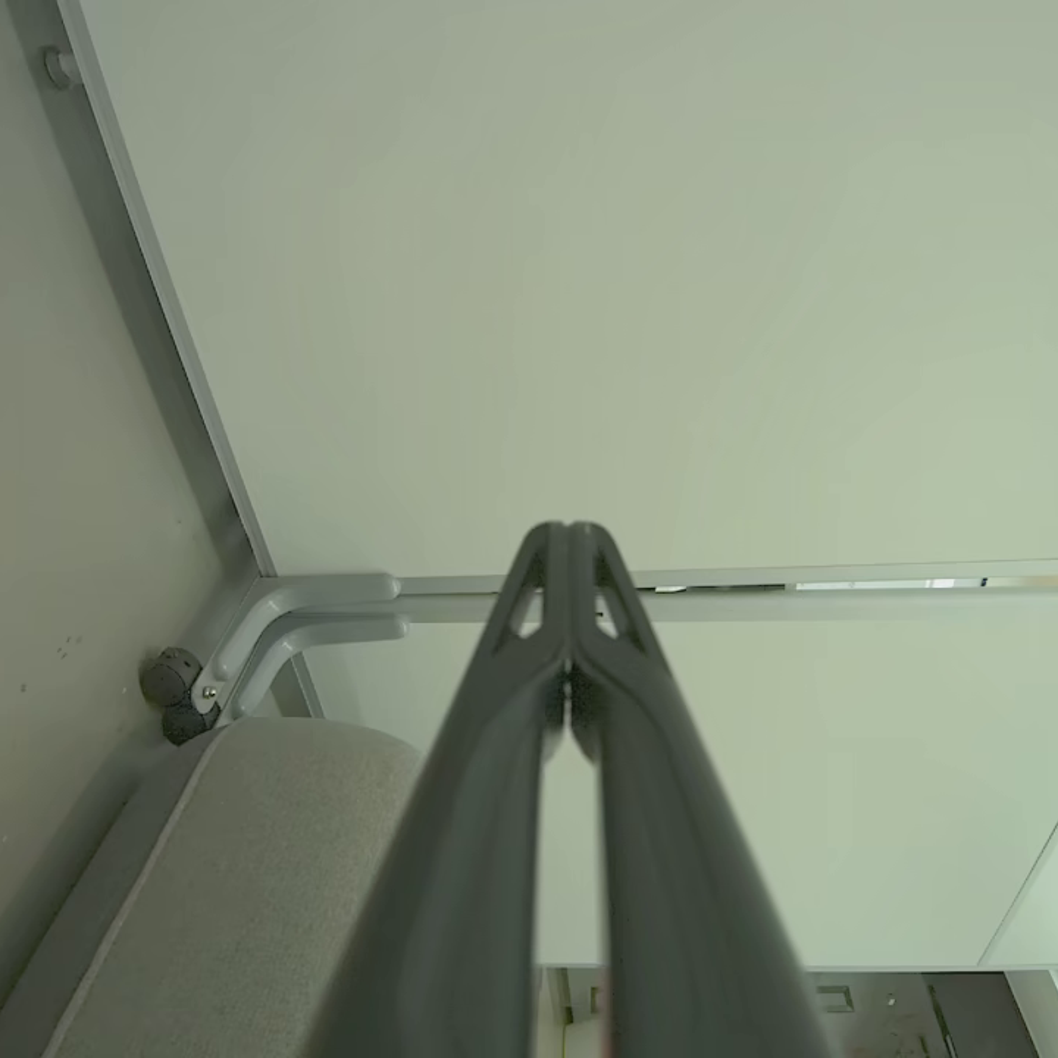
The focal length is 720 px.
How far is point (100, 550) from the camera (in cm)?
76.9
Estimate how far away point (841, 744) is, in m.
1.11
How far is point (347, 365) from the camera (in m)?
0.81
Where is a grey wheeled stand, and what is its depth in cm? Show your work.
Location: (209, 692)
Edge pixels: (148, 700), (389, 577)
Size in the image = sqrt((389 - 148)^2 + (700 - 577)^2) = 271 px
Actual size: about 32.5 cm
Depth = focal length * actual size / size in the image = 720 * 32.5 / 271 = 86.3 cm
